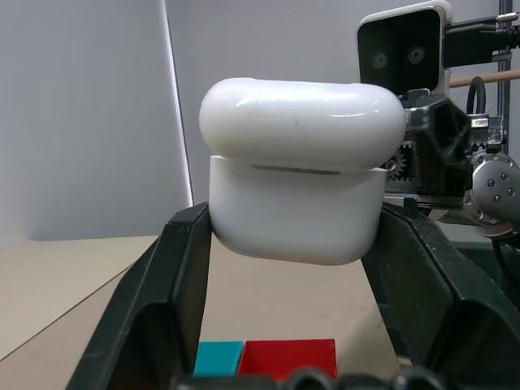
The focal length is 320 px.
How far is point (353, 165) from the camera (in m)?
0.076
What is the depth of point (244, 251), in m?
0.093
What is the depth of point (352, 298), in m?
0.373
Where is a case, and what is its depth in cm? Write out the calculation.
Location: (297, 203)
Endpoints: (294, 261), (304, 82)
Apparent span = √((304 − 294)² + (261 − 82)²) = 179 px
True span ≈ 4.9 cm
Depth = focal length × true span ÷ apparent span = 320 × 4.9 ÷ 179 = 8.8 cm
